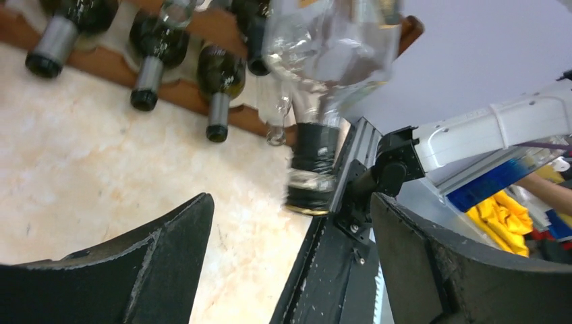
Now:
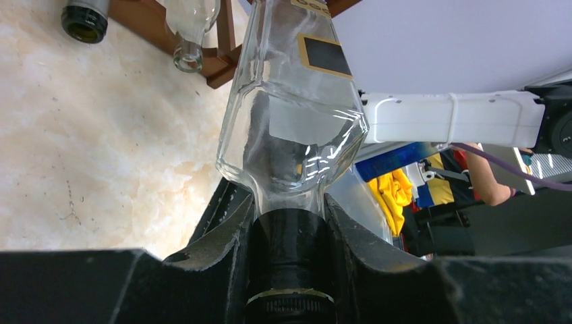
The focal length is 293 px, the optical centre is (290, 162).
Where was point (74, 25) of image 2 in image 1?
[212, 135]
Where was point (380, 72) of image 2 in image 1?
[445, 105]
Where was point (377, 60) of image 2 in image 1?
[439, 95]
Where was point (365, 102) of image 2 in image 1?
[417, 140]
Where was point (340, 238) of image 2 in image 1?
on the gripper
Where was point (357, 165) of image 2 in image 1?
[448, 196]
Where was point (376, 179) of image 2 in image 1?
[475, 208]
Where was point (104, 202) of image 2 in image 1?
[237, 237]
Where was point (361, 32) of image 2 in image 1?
[417, 77]
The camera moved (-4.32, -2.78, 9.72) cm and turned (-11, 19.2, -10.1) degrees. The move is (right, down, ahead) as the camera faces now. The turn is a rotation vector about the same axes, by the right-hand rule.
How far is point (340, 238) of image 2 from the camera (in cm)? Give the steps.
Match in image 1: it moves with the camera, so can't triangulate
Depth: about 8.9 cm
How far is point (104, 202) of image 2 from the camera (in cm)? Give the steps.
Match in image 1: (237, 237)
Lens distortion: small
Without the rotation = (237, 237) rotated by (11, -19.2, 10.1) degrees = (119, 164)
Shift in y = 164 - 202 = -38 px
Pixels from centre = 164 - 162 = 2 px
Depth = (focal length * move down - pixels from centre * move ahead) / shift = (293 * (-2.78) - 2 * 9.72) / (-38) = (-814.54 - 19.44) / (-38) = -833.98 / (-38) = 21.9 cm
